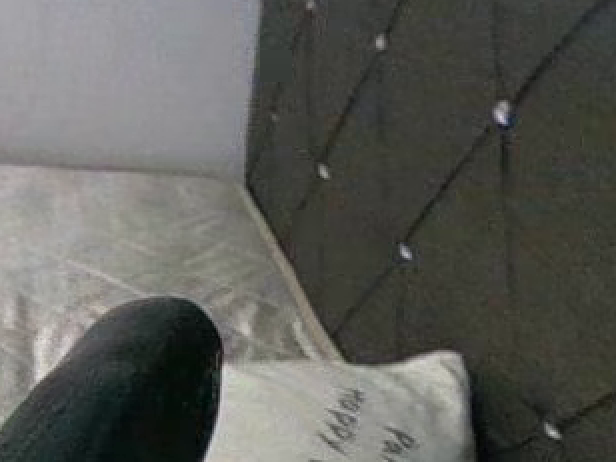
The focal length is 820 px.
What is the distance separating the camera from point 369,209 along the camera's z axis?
2.727 feet

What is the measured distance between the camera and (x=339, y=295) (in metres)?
0.90

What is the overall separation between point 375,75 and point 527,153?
0.30 metres

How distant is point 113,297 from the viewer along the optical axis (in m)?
0.95

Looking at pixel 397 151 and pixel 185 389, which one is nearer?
pixel 185 389

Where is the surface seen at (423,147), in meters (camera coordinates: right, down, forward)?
(0.102, -0.073, 0.719)

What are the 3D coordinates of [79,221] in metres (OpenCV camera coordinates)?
(-0.291, -0.010, 1.119)

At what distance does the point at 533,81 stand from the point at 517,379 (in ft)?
0.68

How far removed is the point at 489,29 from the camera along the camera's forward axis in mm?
624

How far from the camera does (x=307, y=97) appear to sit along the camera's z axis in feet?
3.40

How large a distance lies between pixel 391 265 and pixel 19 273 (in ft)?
1.48

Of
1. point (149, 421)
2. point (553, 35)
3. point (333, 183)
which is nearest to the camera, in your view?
point (149, 421)

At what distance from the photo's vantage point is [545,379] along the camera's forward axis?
0.52m

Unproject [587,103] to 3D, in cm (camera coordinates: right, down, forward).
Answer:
(17.4, -8.0, 49.9)

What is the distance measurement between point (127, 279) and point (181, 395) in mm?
927

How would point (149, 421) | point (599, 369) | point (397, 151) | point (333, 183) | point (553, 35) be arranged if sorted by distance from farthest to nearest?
point (333, 183)
point (397, 151)
point (553, 35)
point (599, 369)
point (149, 421)

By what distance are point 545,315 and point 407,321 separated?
8.47 inches

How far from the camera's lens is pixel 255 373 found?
586 millimetres

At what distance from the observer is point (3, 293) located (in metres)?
0.93

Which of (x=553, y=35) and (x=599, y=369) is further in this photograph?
(x=553, y=35)

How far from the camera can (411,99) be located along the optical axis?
0.75 metres

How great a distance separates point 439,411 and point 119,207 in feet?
2.37

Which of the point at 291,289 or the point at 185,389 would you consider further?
the point at 291,289
